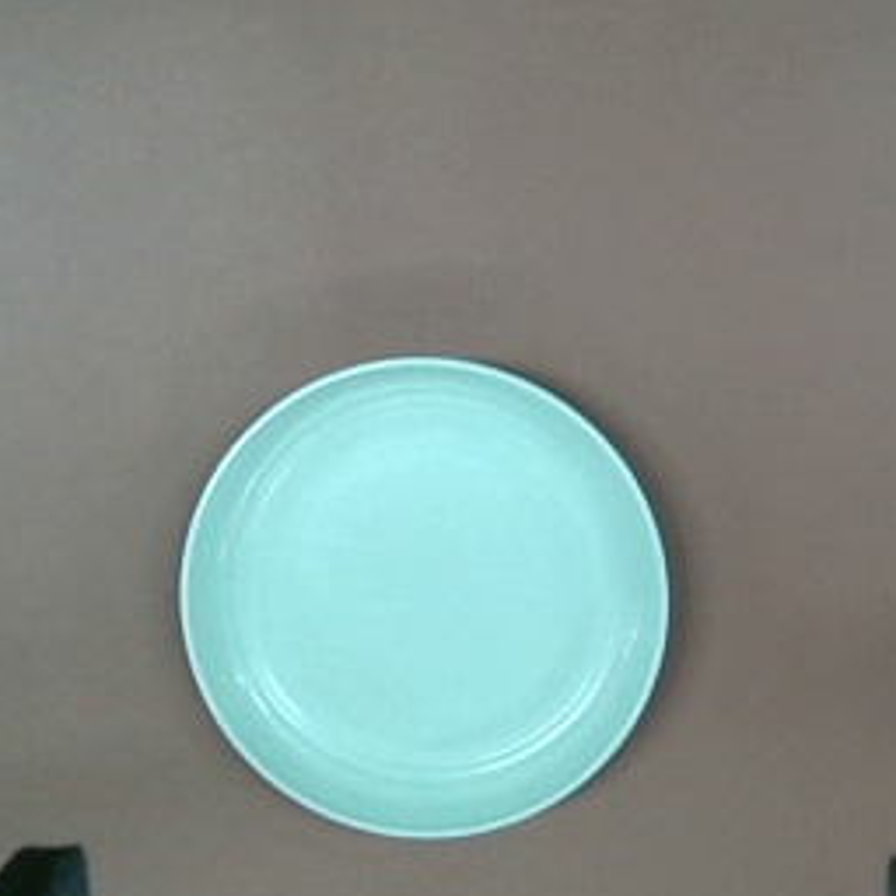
Question: Edge to edge, how wide is the plate seen at x=421, y=589?
Answer: approx. 0.200 meters

